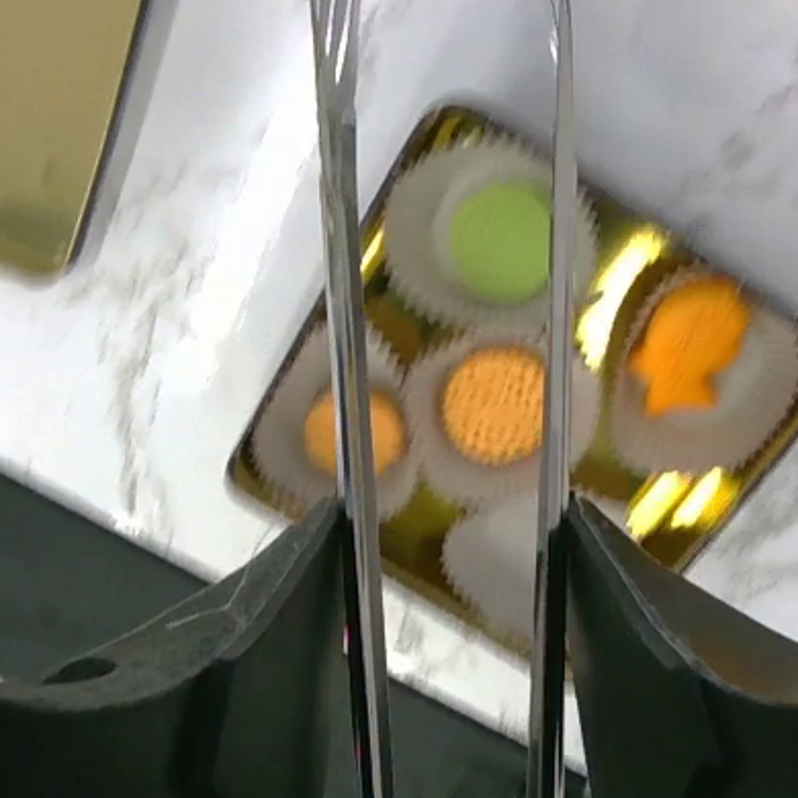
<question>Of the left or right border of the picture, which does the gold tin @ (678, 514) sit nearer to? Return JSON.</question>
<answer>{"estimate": "right"}</answer>
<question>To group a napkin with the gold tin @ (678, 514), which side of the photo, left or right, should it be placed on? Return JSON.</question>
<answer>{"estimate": "right"}</answer>
